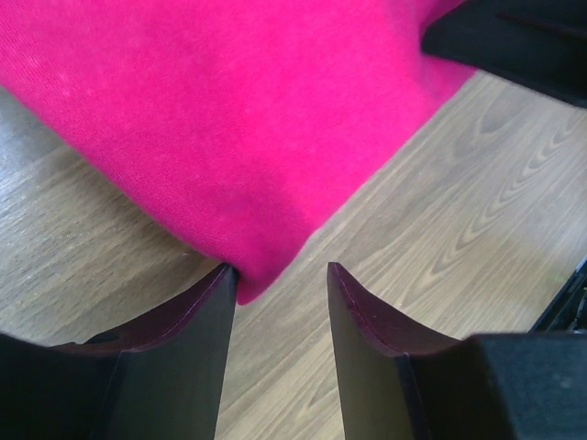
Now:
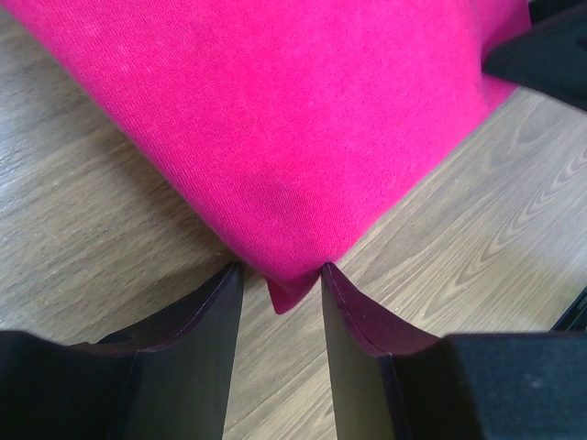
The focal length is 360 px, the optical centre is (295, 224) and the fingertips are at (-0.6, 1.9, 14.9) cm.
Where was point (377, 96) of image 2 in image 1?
[316, 99]
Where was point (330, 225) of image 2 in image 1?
[278, 219]
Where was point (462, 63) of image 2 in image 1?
[403, 62]
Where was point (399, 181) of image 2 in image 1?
[347, 177]
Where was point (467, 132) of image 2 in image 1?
[416, 125]
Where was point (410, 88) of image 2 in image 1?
[350, 89]
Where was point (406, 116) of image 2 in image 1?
[348, 115]
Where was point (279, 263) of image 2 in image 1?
[233, 256]
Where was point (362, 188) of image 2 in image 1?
[308, 184]
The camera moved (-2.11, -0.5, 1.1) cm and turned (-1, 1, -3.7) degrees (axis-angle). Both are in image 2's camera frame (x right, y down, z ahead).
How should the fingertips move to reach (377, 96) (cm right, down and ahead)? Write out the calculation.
In image 1: (316, 99)
Lens distortion: small
Without the rotation = (316, 99) rotated by (1, -1, 3.7) degrees = (318, 93)
Disparity in x = 318 - 377 = -59 px
Pixels from centre = 318 - 295 = 23 px
Depth = (focal length * move right - pixels from centre * move ahead) / disparity = (360 * (-2.11) - 23 * 1.1) / (-59) = (-759.6 - 25.3) / (-59) = -784.9 / (-59) = 13.3 cm
Right of the camera = (x - centre x) * depth / focal length = (377 - 295) * 13.3 / 360 = 3.0 cm
Down from the camera = (y - centre y) * depth / focal length = (96 - 224) * 13.3 / 360 = -4.7 cm
From the fingertips = (right, down, depth) - fingertips = (3.0, -4.7, 13.3) - (-0.6, 1.9, 14.9) = (3.6, -6.6, -1.6) cm
Is that point where the fingertips would close? no
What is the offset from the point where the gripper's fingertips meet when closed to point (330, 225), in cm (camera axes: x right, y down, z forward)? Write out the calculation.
In image 1: (278, 219)
Lens distortion: small
Without the rotation = (278, 219) rotated by (1, -1, 3.7) degrees = (272, 211)
Disparity in x = 272 - 330 = -58 px
Pixels from centre = 272 - 295 = -23 px
Depth = (focal length * move right - pixels from centre * move ahead) / disparity = (360 * (-2.11) - (-23) * 1.1) / (-58) = (-759.6 - (-25.3)) / (-58) = -734.3 / (-58) = 12.7 cm
Right of the camera = (x - centre x) * depth / focal length = (330 - 295) * 12.7 / 360 = 1.2 cm
Down from the camera = (y - centre y) * depth / focal length = (225 - 224) * 12.7 / 360 = 0.0 cm
From the fingertips = (right, down, depth) - fingertips = (1.2, 0.0, 12.7) - (-0.6, 1.9, 14.9) = (1.8, -1.9, -2.2) cm
Is that point where the fingertips would close? no
